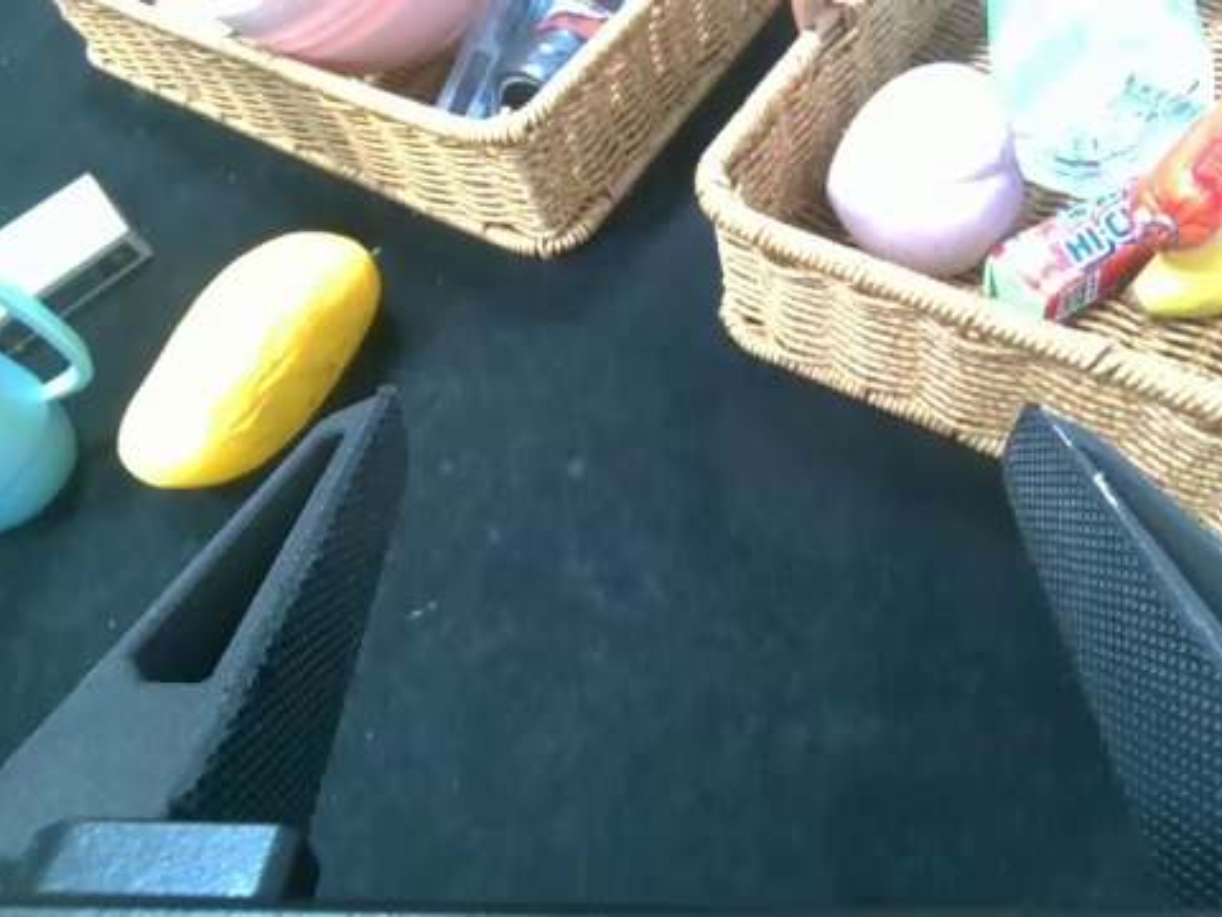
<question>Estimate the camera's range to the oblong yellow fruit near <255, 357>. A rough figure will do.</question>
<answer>0.30 m</answer>
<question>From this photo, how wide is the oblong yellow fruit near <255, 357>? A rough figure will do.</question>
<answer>0.06 m</answer>
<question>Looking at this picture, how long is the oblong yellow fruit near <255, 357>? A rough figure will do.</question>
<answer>0.11 m</answer>
